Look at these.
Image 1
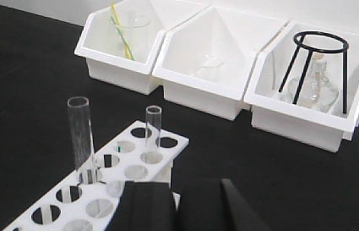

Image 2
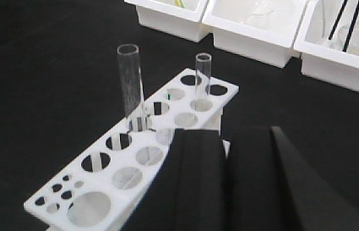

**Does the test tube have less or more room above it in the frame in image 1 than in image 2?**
more

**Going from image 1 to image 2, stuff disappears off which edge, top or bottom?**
top

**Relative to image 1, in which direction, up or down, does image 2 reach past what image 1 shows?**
down

